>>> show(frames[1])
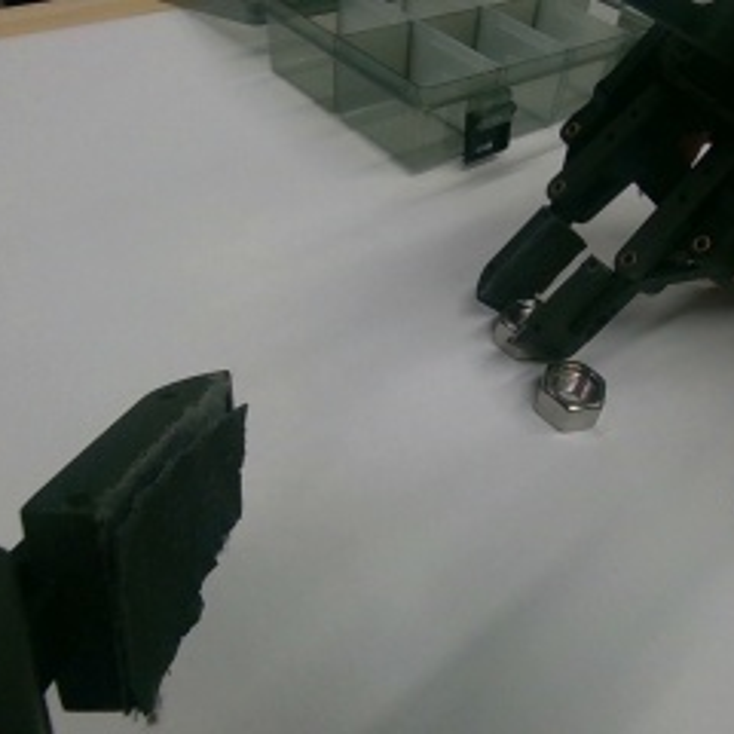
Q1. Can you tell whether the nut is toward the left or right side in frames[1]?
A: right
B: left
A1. A: right

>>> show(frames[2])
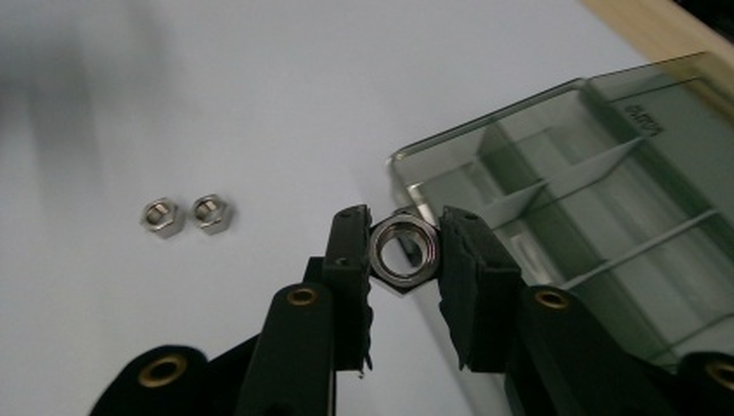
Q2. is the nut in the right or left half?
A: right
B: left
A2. B: left

